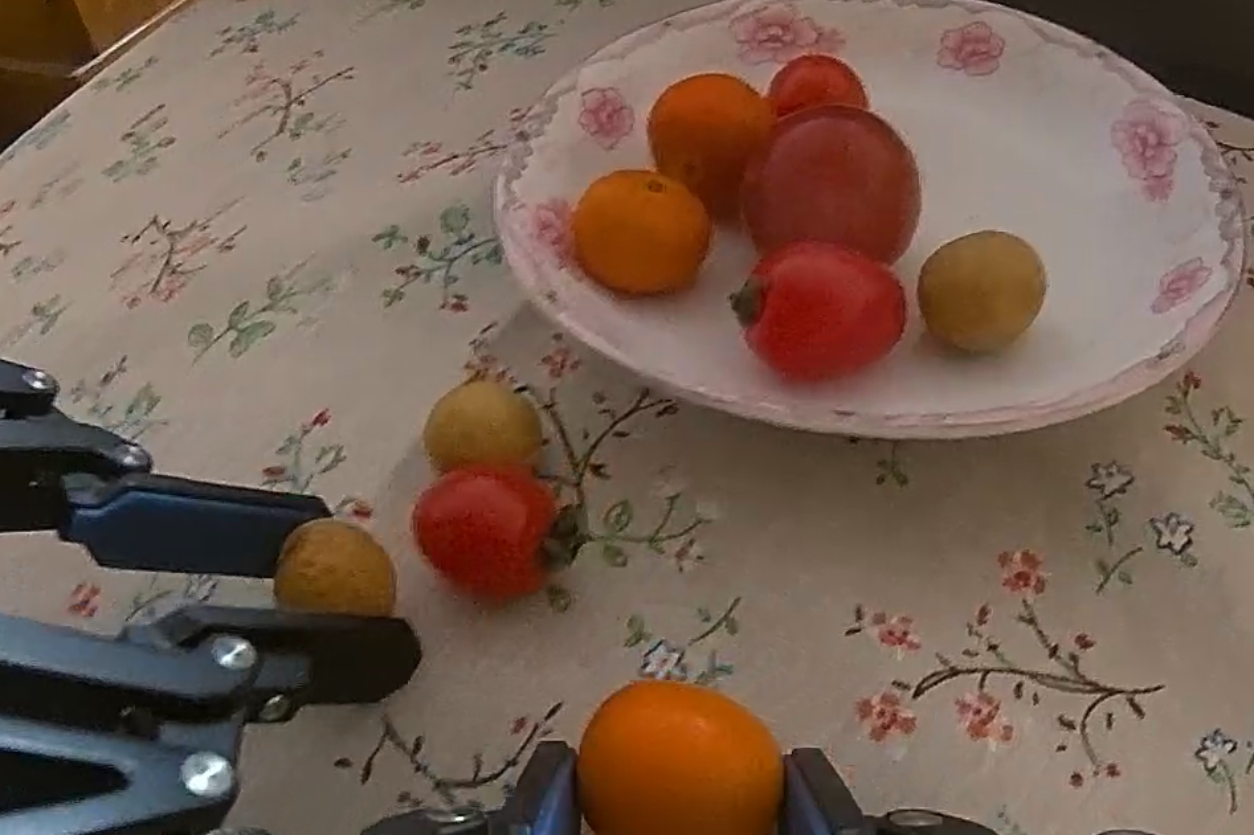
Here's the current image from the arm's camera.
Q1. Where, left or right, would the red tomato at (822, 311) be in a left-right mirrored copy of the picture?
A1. Left.

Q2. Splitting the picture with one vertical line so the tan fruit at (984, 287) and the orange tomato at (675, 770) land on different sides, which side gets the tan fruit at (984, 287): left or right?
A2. Right.

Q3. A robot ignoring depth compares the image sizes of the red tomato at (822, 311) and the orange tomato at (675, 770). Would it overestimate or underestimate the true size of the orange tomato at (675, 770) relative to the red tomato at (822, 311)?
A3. Overestimate.

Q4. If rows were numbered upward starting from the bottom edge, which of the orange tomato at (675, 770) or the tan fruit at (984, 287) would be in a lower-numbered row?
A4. The orange tomato.

